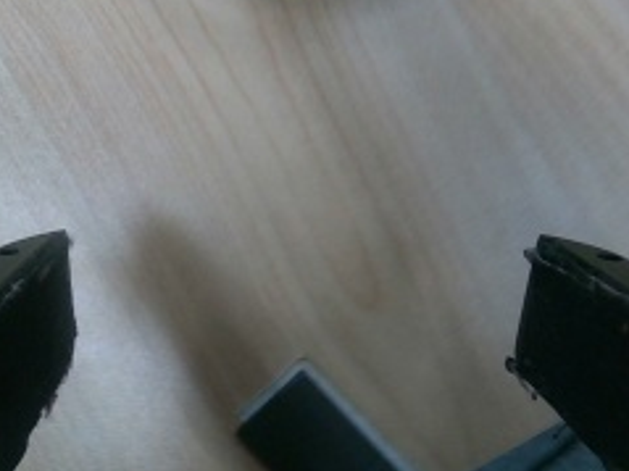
Give me the depth of pixel (253, 419).
Options: 0.083 meters | 0.196 meters | 0.128 meters | 0.054 meters
0.128 meters

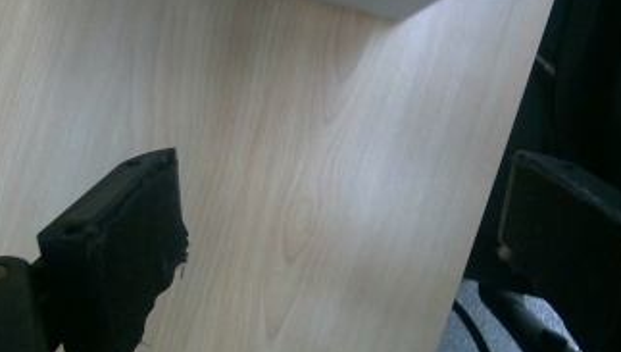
Give me the depth of pixel (448, 50).
Options: 0.282 meters | 0.157 meters
0.282 meters

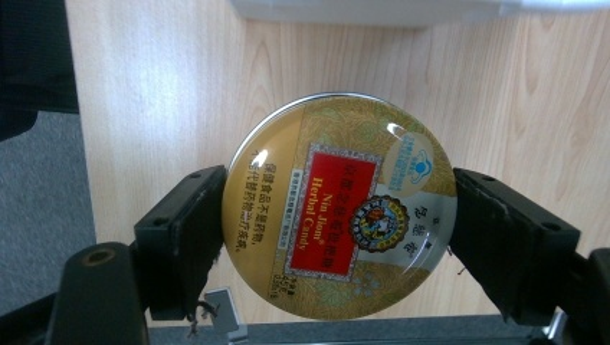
Give me the depth of pixel (554, 291).
Options: 0.070 meters | 0.039 meters
0.070 meters

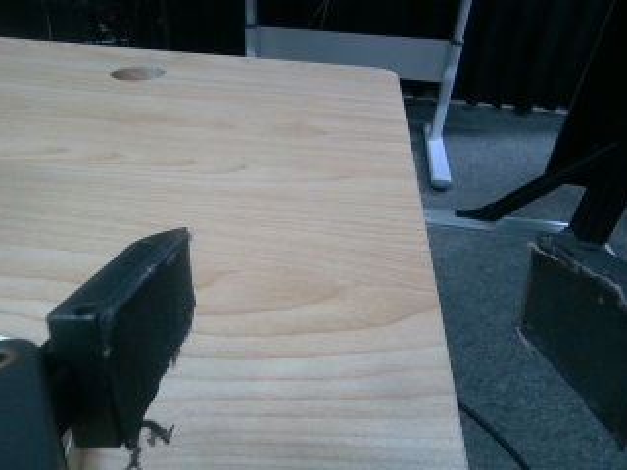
Give me the depth of pixel (208, 286).
Options: 0.297 meters | 0.181 meters | 0.111 meters | 0.486 meters
0.181 meters

